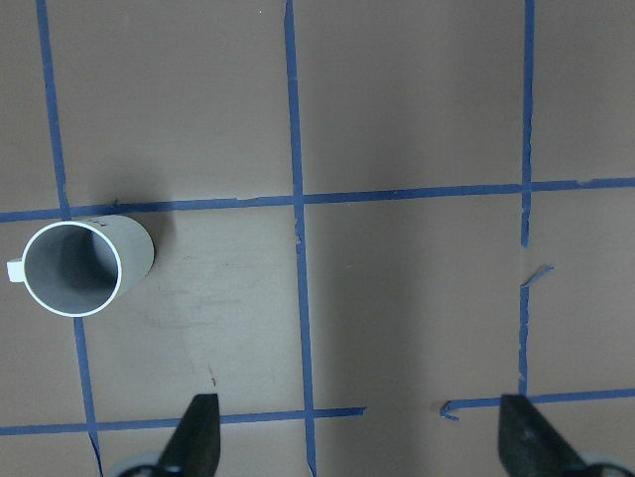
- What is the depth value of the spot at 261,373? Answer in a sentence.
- It's 50.2 centimetres away.
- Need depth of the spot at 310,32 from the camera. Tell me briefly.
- Maybe 45.3 centimetres.
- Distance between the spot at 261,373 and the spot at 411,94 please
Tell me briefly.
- 33.3 centimetres or so.
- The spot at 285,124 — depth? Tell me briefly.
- Depth: 46.5 centimetres.
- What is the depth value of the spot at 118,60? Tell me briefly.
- About 45.2 centimetres from the camera.
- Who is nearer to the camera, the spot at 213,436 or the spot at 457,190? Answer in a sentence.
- I'd say the spot at 213,436.
